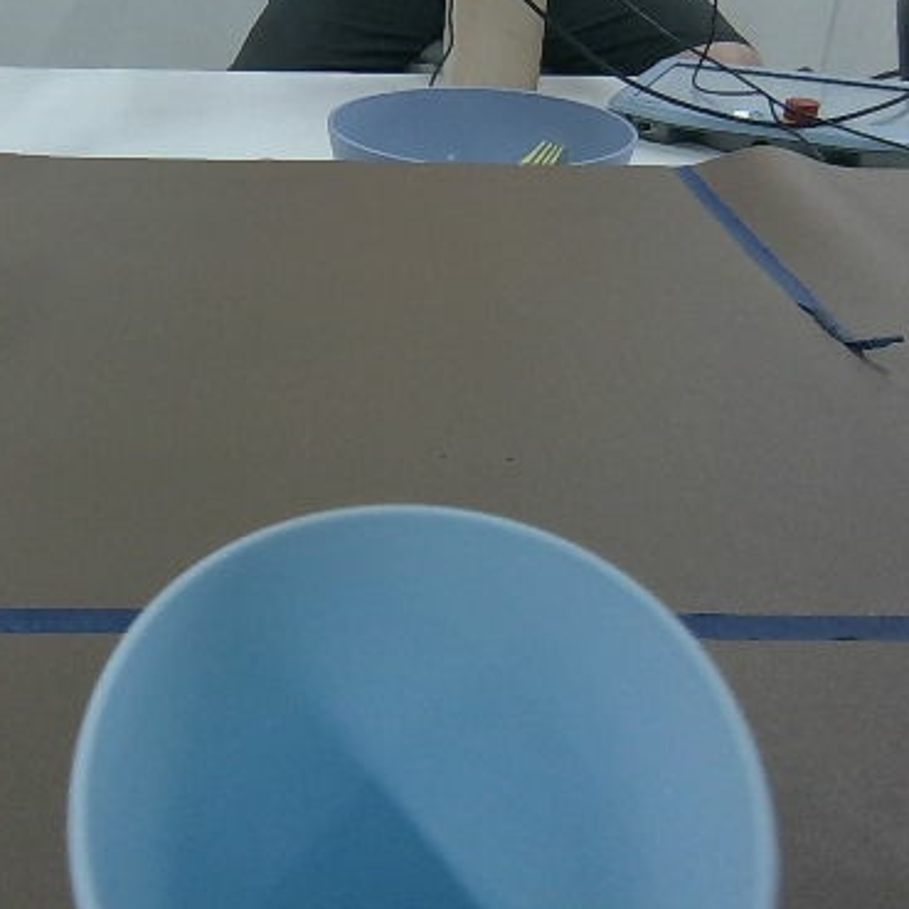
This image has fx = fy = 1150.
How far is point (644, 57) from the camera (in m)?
1.36
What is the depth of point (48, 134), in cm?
103.3
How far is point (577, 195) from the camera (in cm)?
59.6
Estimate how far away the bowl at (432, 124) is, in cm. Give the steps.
Actual size ~ 19.7 cm
Opposite edges: (328, 122), (634, 128)
Size in pixels = sqrt((634 - 328)**2 + (128 - 122)**2) = 306 px
Depth = focal length * actual size / size in pixels = 1150 * 19.7 / 306 = 74.0 cm
